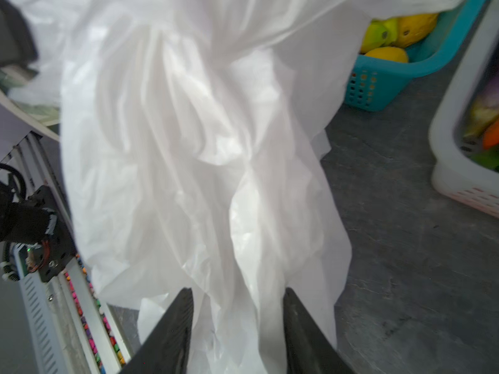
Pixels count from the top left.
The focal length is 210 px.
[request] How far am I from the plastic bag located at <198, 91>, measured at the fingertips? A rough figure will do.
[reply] Approximately 8cm
